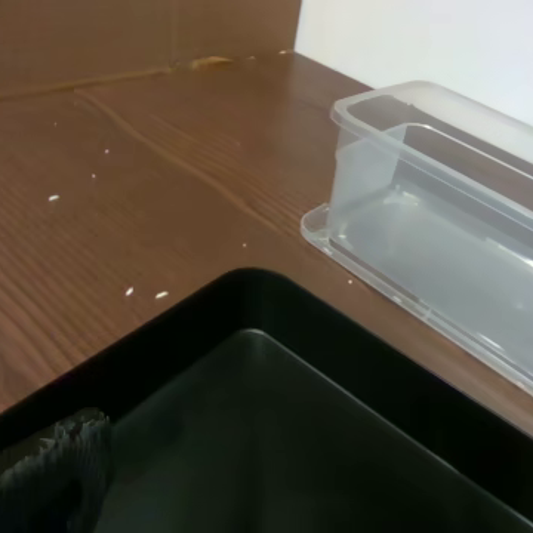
The distance from the fingertips to the black tray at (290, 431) is 0.153 m.
